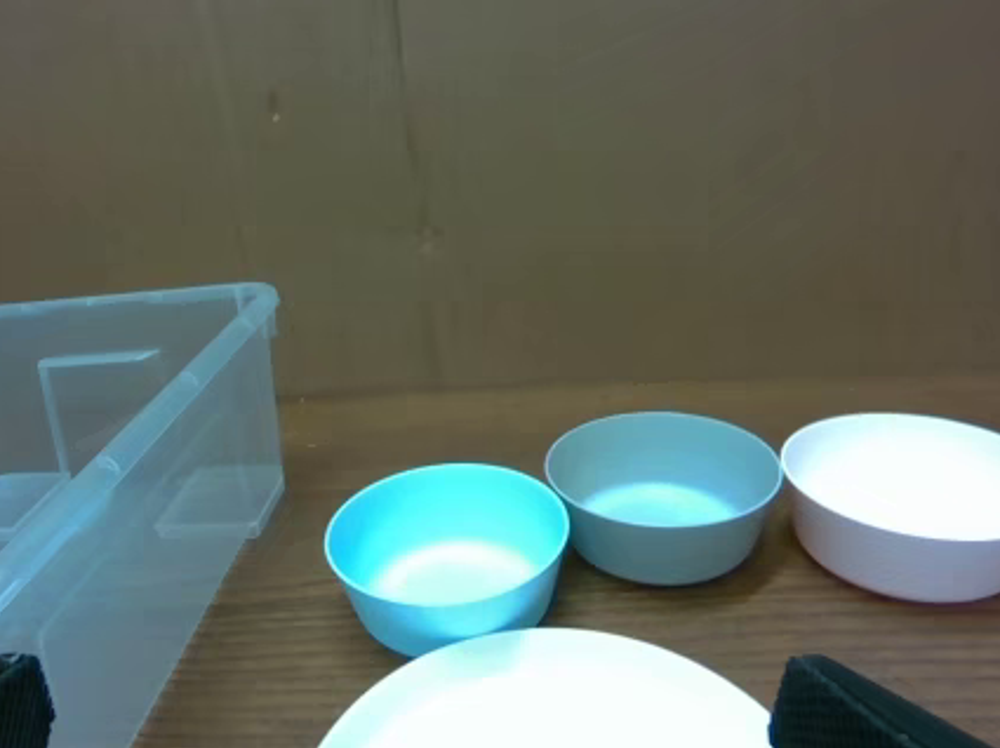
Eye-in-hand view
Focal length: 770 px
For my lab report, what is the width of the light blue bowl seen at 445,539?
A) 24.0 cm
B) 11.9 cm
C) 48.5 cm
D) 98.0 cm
B)
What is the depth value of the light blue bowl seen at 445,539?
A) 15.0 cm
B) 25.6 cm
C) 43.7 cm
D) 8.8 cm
C)
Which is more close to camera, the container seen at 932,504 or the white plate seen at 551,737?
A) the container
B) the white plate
B)
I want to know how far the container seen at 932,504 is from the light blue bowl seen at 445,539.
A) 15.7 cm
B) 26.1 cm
B)
